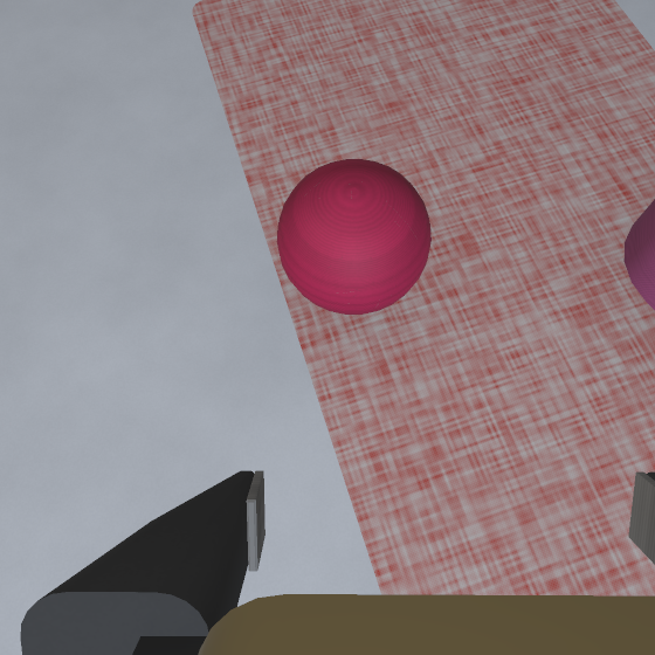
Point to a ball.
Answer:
(353, 236)

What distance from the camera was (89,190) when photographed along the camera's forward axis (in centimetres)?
25.2

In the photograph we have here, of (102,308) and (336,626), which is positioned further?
(102,308)

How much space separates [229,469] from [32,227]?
0.145 metres

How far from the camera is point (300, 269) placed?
186mm

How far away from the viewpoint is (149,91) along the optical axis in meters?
0.274

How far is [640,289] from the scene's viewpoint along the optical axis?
21.9 cm

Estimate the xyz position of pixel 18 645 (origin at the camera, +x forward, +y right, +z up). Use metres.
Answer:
(0.181, -0.103, -0.106)

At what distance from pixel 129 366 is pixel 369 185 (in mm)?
118

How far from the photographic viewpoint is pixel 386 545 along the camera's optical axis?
0.188m

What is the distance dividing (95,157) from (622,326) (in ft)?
0.804

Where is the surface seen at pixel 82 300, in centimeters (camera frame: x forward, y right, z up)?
(23.0, -10.3, 1.2)

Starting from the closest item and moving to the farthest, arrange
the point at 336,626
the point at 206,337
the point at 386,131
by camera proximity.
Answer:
the point at 336,626 < the point at 206,337 < the point at 386,131

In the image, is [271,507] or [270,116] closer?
[271,507]

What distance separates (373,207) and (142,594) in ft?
0.424

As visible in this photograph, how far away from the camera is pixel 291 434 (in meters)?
0.204

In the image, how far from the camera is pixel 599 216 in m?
0.235

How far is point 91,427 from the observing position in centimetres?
20.8
